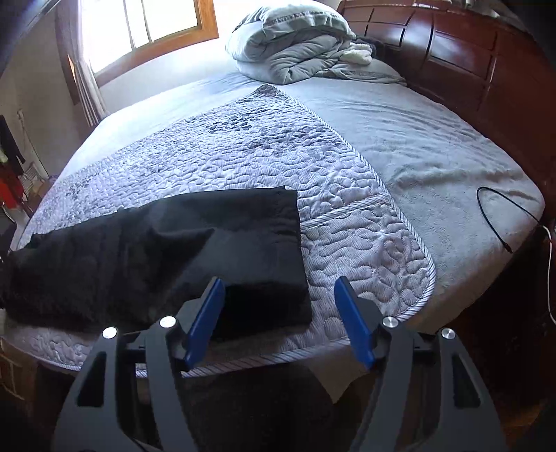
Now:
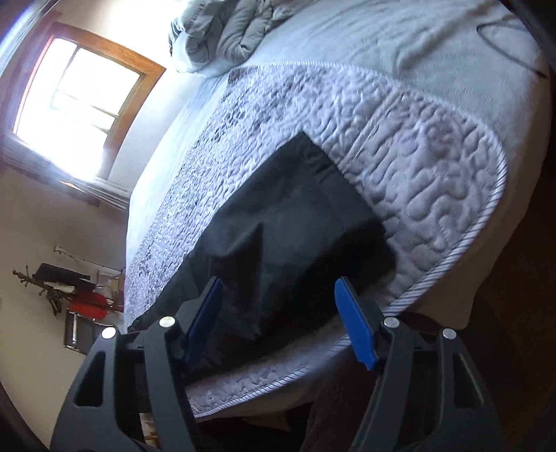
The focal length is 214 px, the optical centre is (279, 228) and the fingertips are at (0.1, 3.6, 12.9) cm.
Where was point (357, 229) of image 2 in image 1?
[284, 283]
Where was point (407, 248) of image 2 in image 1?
[324, 315]
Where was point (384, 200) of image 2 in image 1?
[323, 272]
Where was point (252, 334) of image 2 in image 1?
[145, 315]
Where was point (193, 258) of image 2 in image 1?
[132, 217]
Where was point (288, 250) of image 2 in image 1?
[217, 265]
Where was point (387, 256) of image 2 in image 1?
[303, 314]
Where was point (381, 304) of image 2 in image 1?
[283, 347]
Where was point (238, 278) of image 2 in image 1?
[162, 260]
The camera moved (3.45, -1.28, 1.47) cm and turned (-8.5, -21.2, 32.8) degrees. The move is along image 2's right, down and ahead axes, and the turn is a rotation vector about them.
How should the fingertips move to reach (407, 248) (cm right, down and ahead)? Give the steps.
Match in image 1: (324, 315)
Lens distortion: too large to triangulate
Estimated depth ≈ 14.5 cm
Right of the camera ≈ 10.0 cm
Down from the camera ≈ 1.6 cm
Offset = (right, down, depth) - fingertips = (10.0, 1.6, 14.5) - (0.1, 3.6, 12.9) = (9.9, -2.0, 1.6) cm
Would closing now pinch that exact spot? no
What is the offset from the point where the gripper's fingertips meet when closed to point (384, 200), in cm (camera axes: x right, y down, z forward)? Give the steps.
Match in image 1: (323, 272)
Lens distortion: too large to triangulate
Estimated depth ≈ 17.9 cm
Right of the camera ≈ 9.7 cm
Down from the camera ≈ -2.5 cm
Offset = (right, down, depth) - fingertips = (9.7, -2.5, 17.9) - (0.1, 3.6, 12.9) = (9.6, -6.1, 5.0) cm
Would closing now pinch that exact spot? no
